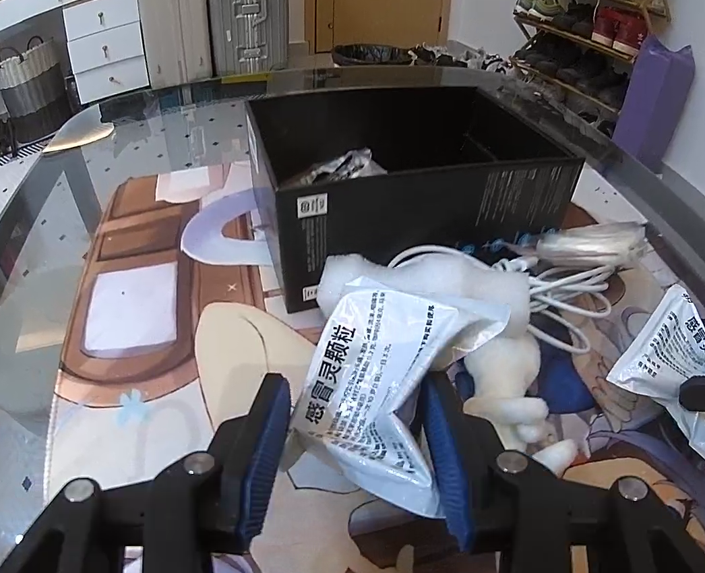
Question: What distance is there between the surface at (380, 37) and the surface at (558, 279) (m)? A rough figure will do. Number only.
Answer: 2.53

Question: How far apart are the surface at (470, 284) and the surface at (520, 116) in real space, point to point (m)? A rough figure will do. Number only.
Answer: 0.15

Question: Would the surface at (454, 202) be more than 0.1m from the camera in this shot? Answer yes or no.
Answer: Yes.

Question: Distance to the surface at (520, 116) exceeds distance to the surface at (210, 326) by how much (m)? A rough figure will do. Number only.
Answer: 0.04

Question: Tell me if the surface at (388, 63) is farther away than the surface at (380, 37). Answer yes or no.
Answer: No.

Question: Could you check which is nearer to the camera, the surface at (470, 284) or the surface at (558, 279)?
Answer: surface at (470, 284)

